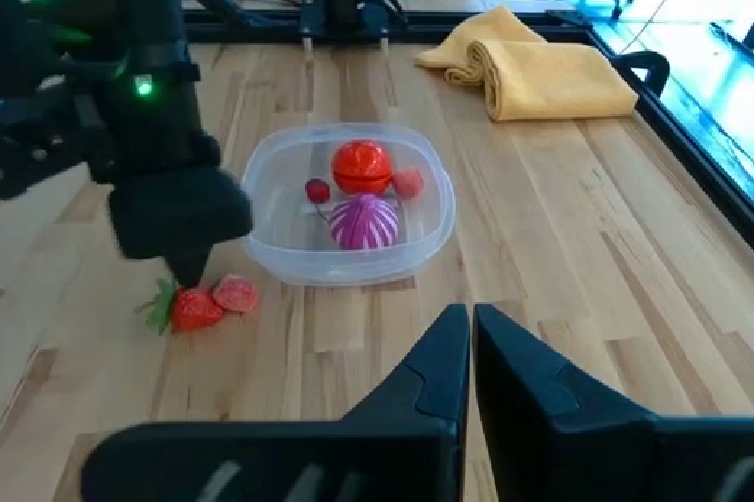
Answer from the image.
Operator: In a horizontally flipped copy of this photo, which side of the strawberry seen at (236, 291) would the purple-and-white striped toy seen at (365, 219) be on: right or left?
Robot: left
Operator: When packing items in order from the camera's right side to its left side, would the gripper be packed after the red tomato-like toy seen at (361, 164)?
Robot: no
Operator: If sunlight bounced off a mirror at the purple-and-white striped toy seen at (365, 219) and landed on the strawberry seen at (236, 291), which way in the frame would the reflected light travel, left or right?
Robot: left
